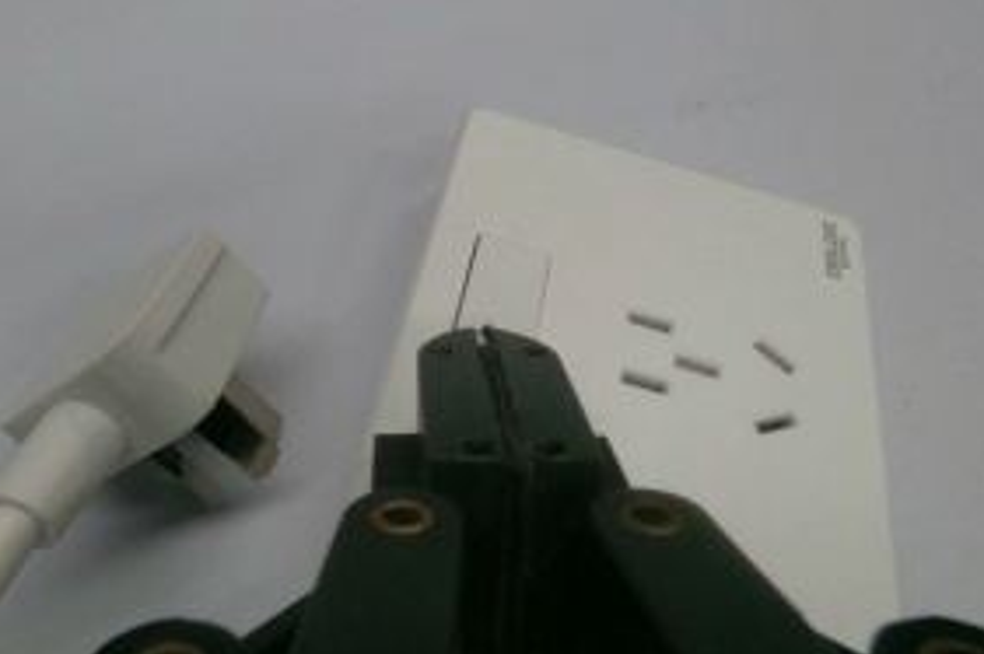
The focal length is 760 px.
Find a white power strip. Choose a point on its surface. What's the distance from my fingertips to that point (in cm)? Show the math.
Where the fingertips would meet: at (472, 397), depth: about 11.2 cm
White power strip: at (684, 281), depth: about 13.9 cm
Forward = object depth - fingertip depth = 13.9 - 11.2 = 2.7 cm
Right of the fingertips: about 4.2 cm
Down from the fingertips: about -2.0 cm
Straight-line distance = sqrt(forward^2 + right^2 + down^2) = sqrt(2.7^2 + 4.2^2 + (-2.0)^2) = 5.4 cm
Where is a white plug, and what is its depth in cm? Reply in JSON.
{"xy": [138, 386], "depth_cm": 10.1}
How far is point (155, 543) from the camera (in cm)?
12.5
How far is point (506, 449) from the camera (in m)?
0.078
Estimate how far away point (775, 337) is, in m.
0.136
